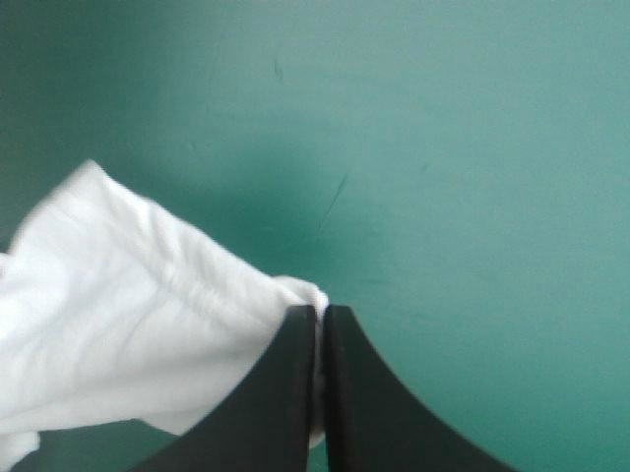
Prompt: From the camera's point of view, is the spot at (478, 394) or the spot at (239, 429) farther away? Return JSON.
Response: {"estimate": "spot at (478, 394)"}

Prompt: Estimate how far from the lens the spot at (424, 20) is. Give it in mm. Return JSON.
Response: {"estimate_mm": 213}

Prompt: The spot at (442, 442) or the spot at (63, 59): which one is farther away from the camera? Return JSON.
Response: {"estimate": "spot at (63, 59)"}

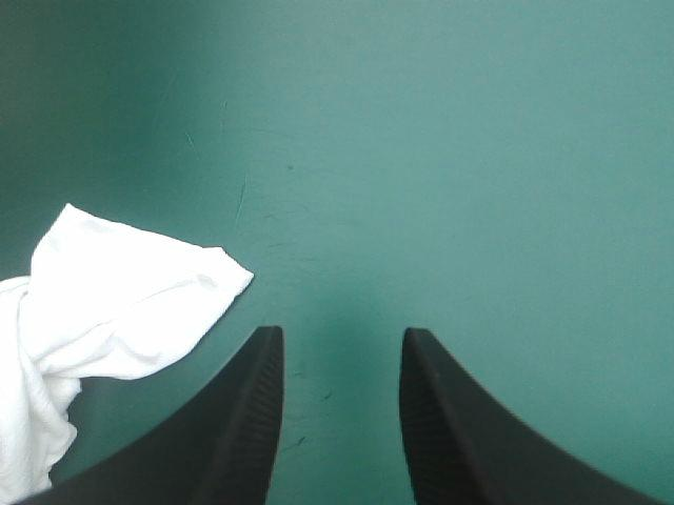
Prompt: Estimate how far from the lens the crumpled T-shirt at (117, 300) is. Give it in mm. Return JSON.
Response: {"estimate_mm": 348}

